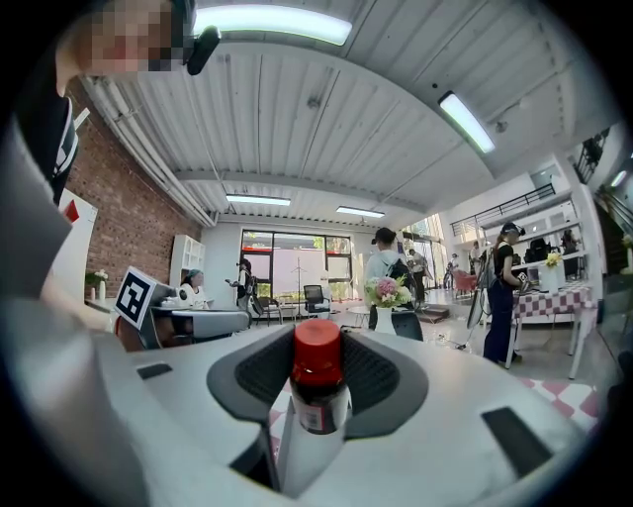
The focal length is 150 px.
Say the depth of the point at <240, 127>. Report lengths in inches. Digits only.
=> 58.3
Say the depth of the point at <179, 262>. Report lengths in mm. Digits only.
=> 2309
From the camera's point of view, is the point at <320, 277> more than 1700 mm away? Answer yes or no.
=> Yes
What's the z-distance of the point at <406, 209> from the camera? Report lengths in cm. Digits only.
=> 335.8
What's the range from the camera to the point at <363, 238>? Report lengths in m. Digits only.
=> 4.989
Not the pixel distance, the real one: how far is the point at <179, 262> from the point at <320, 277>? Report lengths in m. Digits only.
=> 3.497
